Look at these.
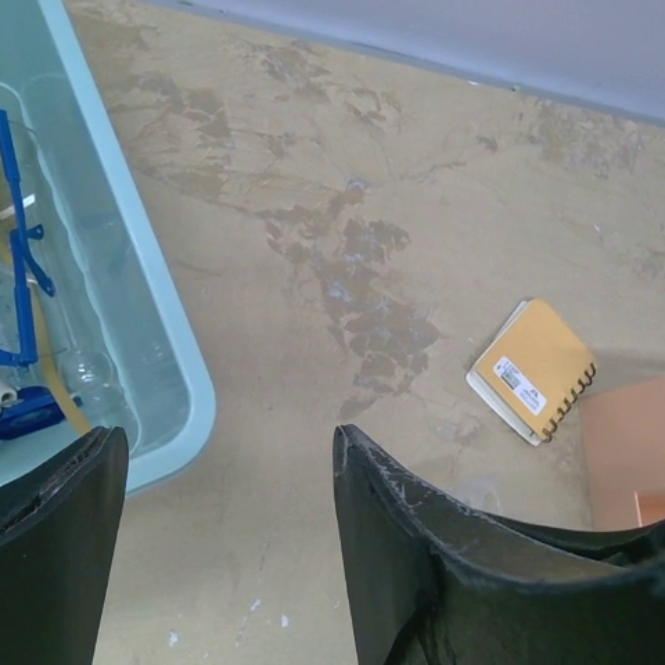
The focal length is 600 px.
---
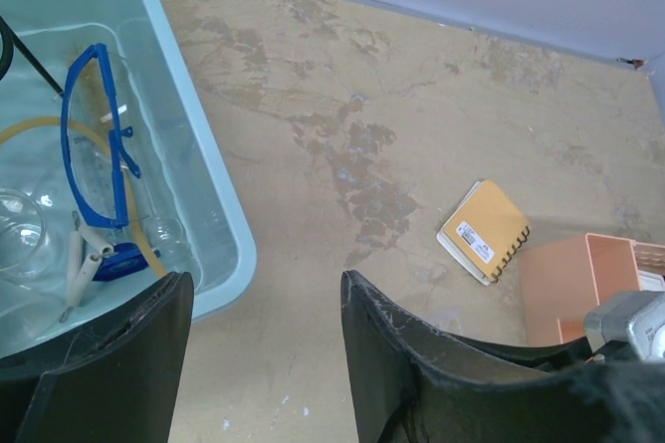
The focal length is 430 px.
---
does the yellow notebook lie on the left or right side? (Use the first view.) right
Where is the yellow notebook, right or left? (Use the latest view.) right
